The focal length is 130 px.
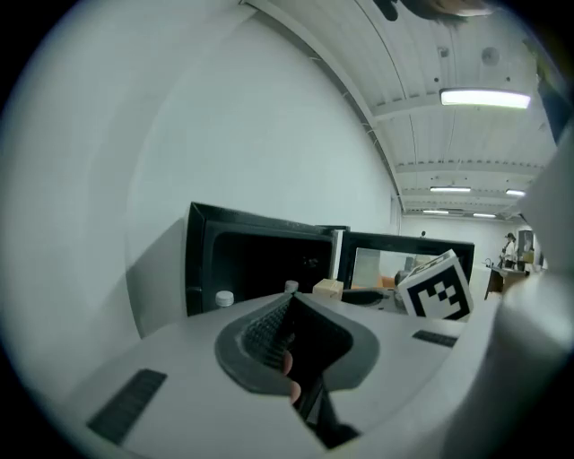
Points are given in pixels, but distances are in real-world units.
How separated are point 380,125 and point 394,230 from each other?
1.76 metres

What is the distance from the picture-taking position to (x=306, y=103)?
0.77 meters

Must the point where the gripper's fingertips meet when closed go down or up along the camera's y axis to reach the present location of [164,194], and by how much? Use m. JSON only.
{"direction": "up", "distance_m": 0.161}

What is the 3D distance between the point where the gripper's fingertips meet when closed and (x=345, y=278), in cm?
29.3

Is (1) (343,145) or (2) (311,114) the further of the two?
(1) (343,145)

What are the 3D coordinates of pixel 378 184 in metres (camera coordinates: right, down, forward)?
(1.547, -0.750, 2.047)

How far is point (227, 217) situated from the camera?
179 mm

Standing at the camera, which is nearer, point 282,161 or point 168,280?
point 168,280

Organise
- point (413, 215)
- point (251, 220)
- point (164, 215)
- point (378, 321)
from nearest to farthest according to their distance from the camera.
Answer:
1. point (378, 321)
2. point (251, 220)
3. point (164, 215)
4. point (413, 215)

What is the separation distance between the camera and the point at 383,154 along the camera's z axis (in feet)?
7.25

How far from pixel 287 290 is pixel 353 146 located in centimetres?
161.1

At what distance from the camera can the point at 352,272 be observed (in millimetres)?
351

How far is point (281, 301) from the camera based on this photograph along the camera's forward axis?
0.09 meters

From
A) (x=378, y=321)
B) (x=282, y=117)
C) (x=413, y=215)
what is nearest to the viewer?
(x=378, y=321)

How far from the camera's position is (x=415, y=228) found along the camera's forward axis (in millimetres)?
4175

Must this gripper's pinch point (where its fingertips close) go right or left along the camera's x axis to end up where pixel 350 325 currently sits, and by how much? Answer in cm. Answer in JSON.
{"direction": "right", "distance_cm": 2.3}

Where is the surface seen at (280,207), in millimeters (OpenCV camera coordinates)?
(-47, -101, 684)

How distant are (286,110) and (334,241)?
80.6 cm

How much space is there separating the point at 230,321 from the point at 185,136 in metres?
0.59

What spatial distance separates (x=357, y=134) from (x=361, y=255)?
175.5 cm

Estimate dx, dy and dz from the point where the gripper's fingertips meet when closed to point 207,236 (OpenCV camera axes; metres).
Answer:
(-0.115, -0.042, 0.052)

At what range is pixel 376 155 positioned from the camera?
2.00 meters

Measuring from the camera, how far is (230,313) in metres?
0.07

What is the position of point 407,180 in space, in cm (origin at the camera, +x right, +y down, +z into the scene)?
(328.4, -130.4, 296.1)

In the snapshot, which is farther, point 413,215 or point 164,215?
point 413,215

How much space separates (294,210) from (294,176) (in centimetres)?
19.5

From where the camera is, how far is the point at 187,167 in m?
0.39
